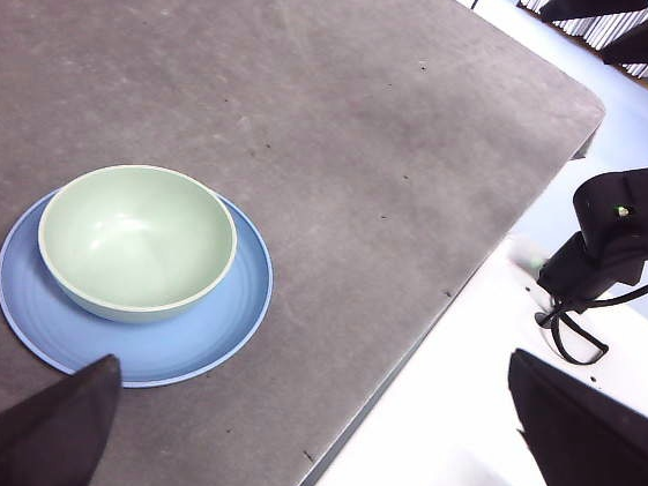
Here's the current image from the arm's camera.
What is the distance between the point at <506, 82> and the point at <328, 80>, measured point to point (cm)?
32.8 centimetres.

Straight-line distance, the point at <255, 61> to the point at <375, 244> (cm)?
30.7 centimetres.

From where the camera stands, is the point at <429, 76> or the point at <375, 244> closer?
The point at <375, 244>.

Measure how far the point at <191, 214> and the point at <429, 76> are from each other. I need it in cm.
48.9 centimetres.

